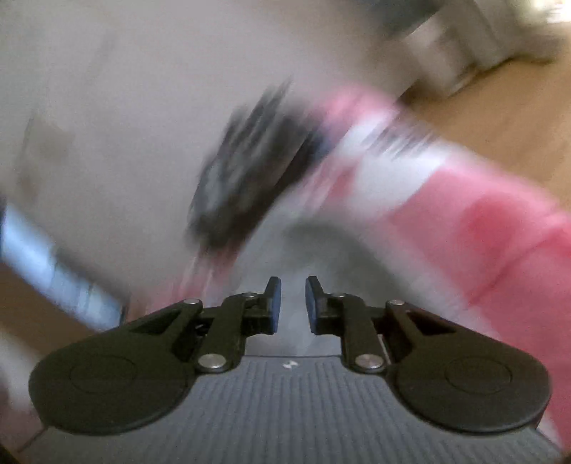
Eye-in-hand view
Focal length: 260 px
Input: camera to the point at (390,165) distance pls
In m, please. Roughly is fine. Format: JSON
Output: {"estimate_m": 0.24}
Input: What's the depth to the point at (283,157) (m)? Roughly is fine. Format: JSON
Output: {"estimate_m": 0.33}
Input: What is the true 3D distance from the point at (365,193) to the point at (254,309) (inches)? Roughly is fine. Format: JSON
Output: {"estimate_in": 7}
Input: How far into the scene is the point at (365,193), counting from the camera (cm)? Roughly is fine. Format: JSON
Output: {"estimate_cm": 24}
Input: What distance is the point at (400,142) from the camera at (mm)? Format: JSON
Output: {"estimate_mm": 248}
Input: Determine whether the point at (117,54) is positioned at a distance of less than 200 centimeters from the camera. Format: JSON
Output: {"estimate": true}
